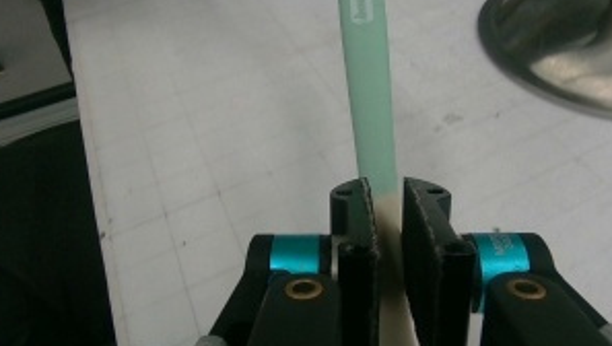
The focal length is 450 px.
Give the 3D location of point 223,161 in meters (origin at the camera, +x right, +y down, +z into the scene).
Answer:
(-0.037, -0.005, 0.210)

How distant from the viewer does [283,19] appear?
288mm

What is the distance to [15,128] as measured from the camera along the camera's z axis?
136.6 cm

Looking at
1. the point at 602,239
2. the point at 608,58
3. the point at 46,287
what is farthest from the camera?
the point at 46,287

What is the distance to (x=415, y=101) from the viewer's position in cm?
21.9

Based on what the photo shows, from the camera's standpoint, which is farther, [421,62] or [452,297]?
[421,62]

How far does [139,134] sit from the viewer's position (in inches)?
9.08

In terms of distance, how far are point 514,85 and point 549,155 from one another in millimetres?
49

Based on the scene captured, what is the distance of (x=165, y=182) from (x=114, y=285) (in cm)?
5.2

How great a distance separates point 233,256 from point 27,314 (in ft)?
0.598

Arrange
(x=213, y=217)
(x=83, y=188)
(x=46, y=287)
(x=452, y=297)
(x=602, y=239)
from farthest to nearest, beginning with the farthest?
(x=83, y=188), (x=46, y=287), (x=213, y=217), (x=602, y=239), (x=452, y=297)

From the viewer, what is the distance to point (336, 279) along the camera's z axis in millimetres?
77

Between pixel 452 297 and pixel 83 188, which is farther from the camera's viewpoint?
pixel 83 188

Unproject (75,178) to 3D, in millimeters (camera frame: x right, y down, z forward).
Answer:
(-163, 4, 330)

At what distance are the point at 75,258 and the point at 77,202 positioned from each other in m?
0.039

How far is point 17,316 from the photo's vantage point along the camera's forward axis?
0.887 ft

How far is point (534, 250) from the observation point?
0.076m

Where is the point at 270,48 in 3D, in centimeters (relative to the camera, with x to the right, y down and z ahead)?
(-2.0, -7.2, 26.7)

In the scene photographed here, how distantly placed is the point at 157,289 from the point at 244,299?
10.5cm

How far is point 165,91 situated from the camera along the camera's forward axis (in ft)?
0.828

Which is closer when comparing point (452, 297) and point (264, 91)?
point (452, 297)

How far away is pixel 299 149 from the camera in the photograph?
0.683 feet

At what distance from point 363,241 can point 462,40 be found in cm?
20.7
